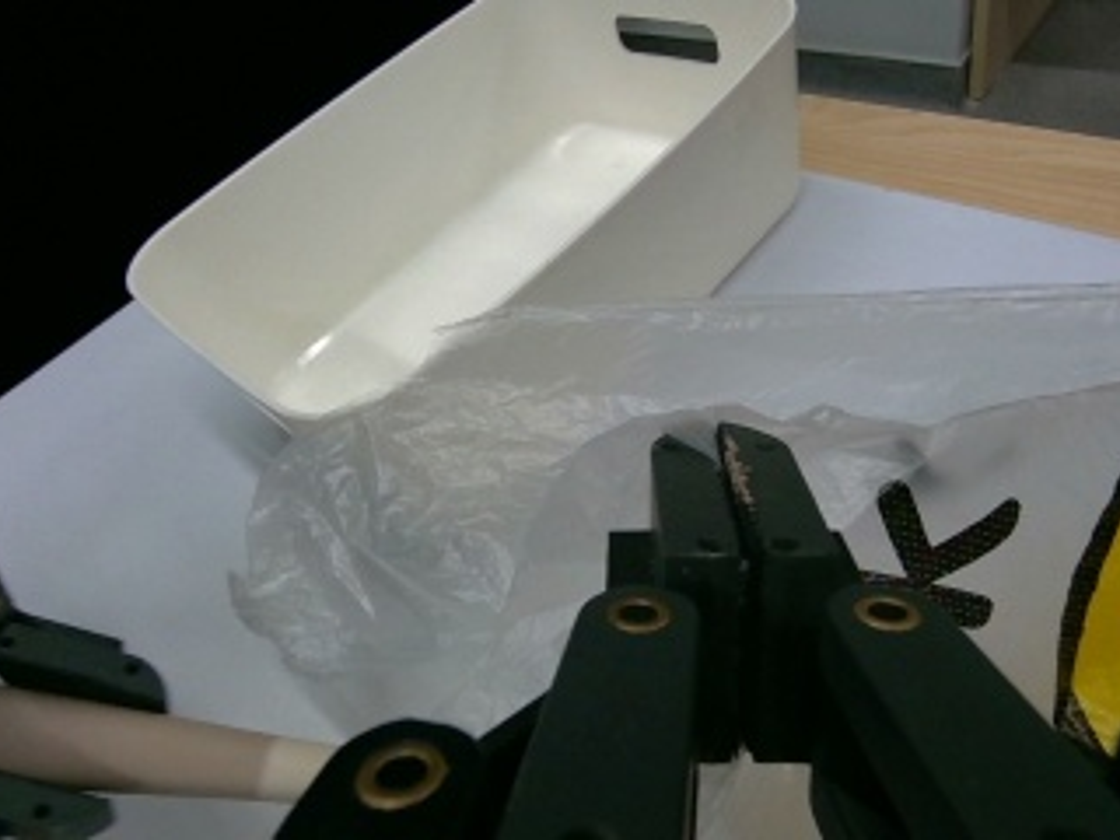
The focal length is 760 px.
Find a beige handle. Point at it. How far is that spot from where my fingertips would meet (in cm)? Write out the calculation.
Where the fingertips would meet: pixel (699, 463), depth ≈ 11.2 cm
Beige handle: pixel (82, 743), depth ≈ 17.9 cm
Forward = object depth − fingertip depth = 17.9 − 11.2 = 6.7 cm
Right of the fingertips ≈ -14.1 cm
Down from the fingertips ≈ 7.1 cm
Total distance = √(forward² + right² + down²) = √(6.7² + (-14.1)² + 7.1²) = 17.1 cm
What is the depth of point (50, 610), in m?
0.344
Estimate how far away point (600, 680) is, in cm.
6.0
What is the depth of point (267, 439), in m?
0.379
